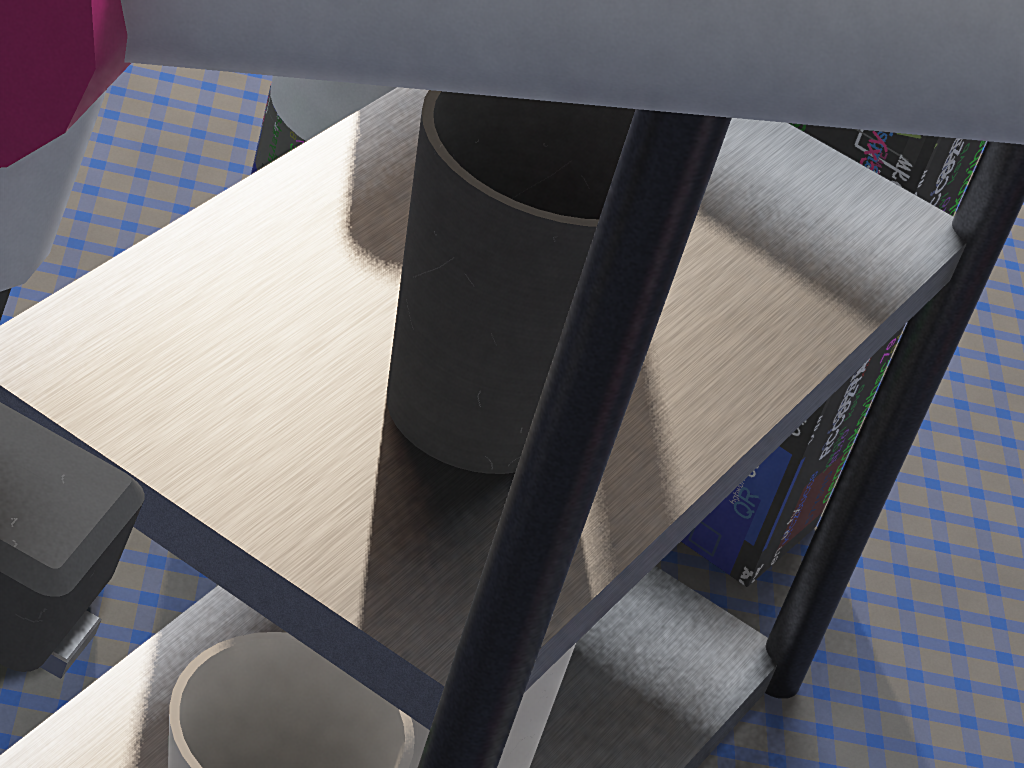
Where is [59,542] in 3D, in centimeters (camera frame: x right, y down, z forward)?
(-9.0, 3.1, 50.0)

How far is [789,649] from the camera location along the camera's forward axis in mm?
956

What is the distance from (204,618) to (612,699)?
0.15 metres

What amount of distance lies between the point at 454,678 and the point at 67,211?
538 millimetres

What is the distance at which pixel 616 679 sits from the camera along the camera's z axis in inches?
36.81

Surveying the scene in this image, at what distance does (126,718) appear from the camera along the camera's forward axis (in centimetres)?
86.3

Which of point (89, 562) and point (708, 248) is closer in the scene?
point (89, 562)

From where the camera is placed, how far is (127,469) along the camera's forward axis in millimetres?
654

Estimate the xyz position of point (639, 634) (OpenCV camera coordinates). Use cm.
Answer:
(4.8, 9.5, 95.6)

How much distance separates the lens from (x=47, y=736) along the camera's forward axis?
84.8cm

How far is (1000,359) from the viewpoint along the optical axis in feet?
3.88

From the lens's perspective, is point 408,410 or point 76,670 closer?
point 408,410

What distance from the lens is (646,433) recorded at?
71.8 cm

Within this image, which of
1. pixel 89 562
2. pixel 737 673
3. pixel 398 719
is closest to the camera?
pixel 89 562

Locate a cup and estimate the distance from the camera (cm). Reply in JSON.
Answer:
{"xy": [493, 266], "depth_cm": 63.5}

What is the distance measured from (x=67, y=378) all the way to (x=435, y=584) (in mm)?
116

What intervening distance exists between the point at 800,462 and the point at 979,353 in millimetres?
238

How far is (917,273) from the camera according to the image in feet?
2.67
